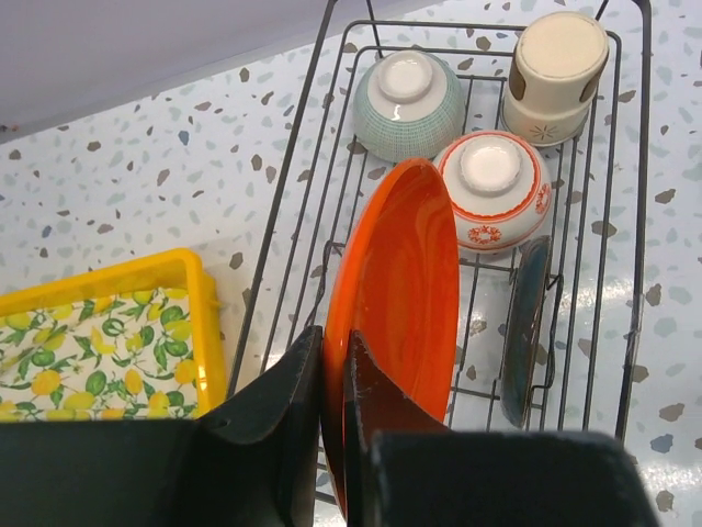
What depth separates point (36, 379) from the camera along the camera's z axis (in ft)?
1.29

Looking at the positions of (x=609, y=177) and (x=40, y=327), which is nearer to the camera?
(x=609, y=177)

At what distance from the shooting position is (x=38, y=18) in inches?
17.19

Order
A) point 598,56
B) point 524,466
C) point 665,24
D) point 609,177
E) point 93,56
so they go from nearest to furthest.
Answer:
point 524,466 < point 598,56 < point 609,177 < point 665,24 < point 93,56

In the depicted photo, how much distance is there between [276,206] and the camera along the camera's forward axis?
33.0 cm

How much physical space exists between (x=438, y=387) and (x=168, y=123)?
45.5 cm

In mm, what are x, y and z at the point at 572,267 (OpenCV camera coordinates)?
(194, 0, 385)

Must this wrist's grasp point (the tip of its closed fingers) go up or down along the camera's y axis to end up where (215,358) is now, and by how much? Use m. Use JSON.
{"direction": "down", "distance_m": 0.063}

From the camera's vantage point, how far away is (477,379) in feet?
1.24

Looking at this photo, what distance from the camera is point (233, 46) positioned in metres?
0.51

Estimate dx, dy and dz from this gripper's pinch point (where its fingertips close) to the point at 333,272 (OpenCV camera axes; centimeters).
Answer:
(-1.6, -1.9, 27.7)

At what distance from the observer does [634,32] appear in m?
0.43

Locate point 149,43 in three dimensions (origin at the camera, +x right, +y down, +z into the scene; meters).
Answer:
(-0.240, -0.257, 0.486)

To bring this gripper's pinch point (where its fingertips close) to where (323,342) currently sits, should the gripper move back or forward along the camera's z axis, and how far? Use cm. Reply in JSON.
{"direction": "back", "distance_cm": 2.5}

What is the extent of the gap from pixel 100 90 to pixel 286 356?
58.0 centimetres

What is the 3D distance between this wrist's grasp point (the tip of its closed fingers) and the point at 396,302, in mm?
65

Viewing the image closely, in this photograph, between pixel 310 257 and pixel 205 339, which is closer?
pixel 205 339

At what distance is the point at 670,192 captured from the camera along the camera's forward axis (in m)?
0.38

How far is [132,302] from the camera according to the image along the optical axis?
17.31 inches

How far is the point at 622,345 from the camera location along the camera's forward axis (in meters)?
0.36

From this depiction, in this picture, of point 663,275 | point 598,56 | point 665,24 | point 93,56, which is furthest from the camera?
point 93,56

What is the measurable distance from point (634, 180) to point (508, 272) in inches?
5.71

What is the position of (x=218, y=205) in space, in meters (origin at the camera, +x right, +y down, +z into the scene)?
(-0.153, -0.067, 0.469)

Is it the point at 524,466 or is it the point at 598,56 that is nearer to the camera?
the point at 524,466

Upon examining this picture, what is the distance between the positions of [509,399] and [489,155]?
18.4 cm

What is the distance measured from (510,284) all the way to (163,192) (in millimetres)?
387

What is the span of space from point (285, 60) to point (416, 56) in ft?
0.64
